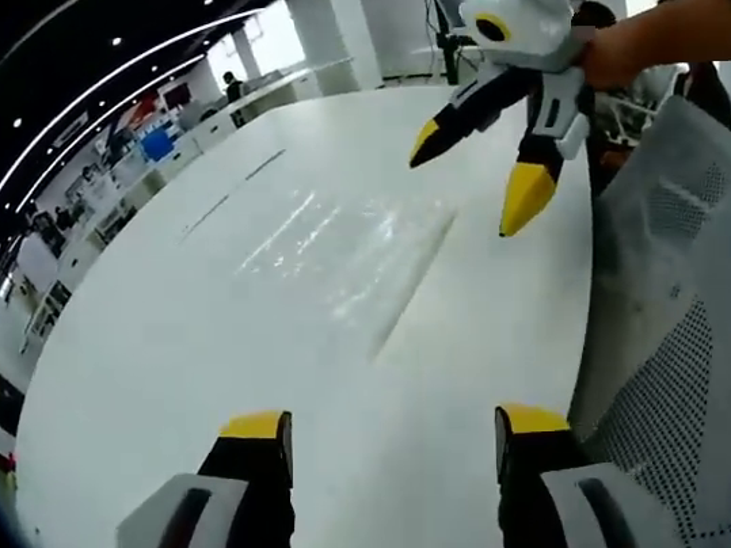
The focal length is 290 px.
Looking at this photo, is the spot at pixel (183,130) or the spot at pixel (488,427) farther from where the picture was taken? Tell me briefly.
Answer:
The spot at pixel (183,130) is further away.
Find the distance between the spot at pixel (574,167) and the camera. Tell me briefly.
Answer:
That's 28.7 centimetres.
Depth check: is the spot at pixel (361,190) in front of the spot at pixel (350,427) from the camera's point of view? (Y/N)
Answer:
N
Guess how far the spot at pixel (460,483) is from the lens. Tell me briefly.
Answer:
12.7 centimetres or so.
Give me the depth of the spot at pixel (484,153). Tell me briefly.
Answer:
Maybe 35.1 centimetres.
